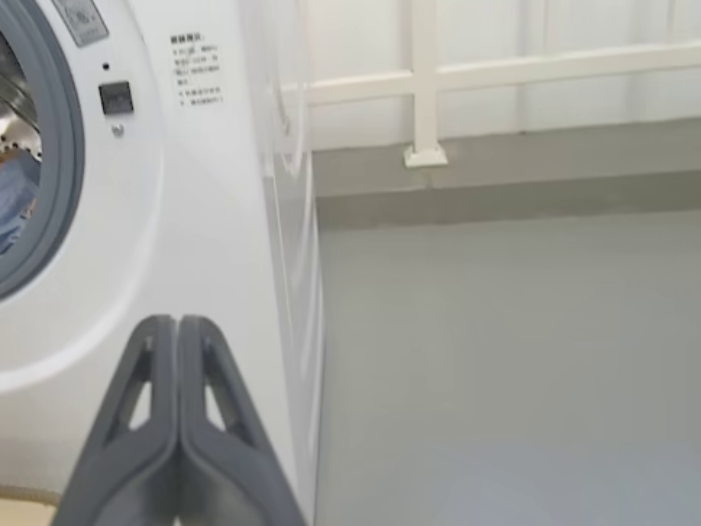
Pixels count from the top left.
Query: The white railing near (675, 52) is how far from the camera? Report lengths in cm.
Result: Roughly 120.1 centimetres from the viewpoint.
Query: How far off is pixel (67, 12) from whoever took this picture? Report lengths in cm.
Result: About 41.7 centimetres.
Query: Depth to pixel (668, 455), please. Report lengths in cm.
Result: 76.9 centimetres from the camera.
